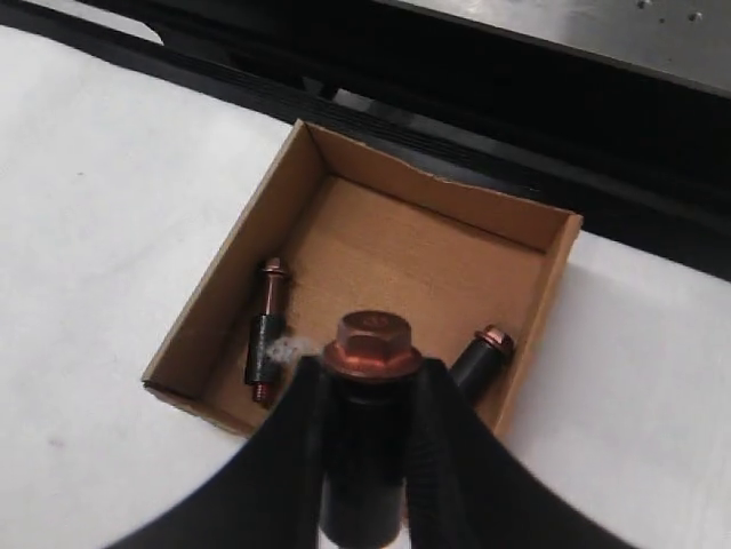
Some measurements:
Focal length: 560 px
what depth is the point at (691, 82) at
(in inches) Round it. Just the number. 11
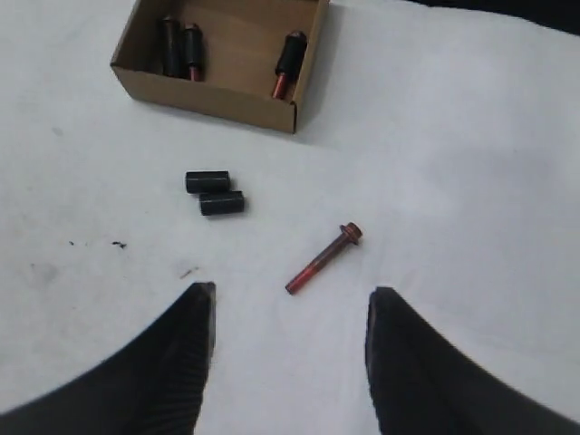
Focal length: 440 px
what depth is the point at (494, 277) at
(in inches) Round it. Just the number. 14
